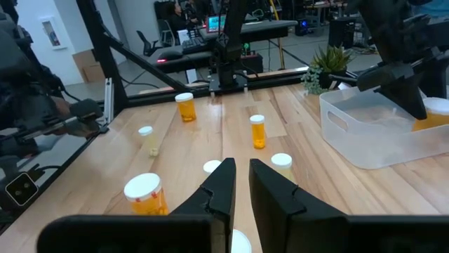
Along the camera's depth axis, is the bottle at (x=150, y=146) closer or farther than the white cap at (x=142, y=185)?
farther
Take the bottle as the reference point: in the frame, is the white cap at (x=142, y=185) up or down from it?
down
in the photo, which way should the gripper shift sideways to get in line with the bottle?
left
Is the white cap at (x=142, y=185) left or right of the fingertips from this viewpoint?
left
